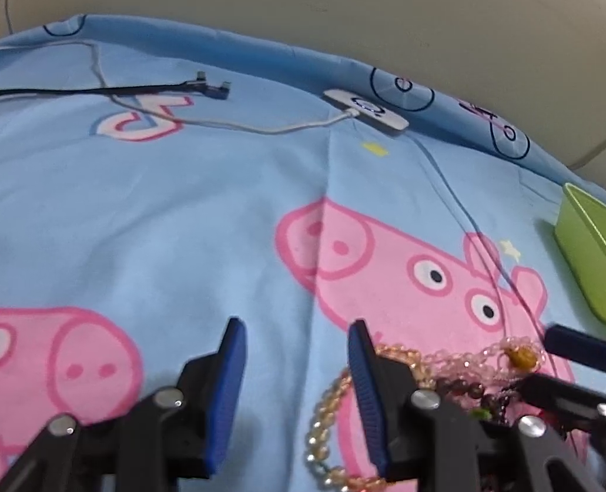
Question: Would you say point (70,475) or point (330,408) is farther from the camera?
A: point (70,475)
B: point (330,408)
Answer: B

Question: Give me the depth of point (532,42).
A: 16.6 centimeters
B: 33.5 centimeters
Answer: B

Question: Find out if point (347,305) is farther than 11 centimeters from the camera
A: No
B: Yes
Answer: B

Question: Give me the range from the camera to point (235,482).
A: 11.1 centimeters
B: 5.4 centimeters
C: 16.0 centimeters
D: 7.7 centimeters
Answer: A

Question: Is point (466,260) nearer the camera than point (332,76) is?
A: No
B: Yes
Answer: B

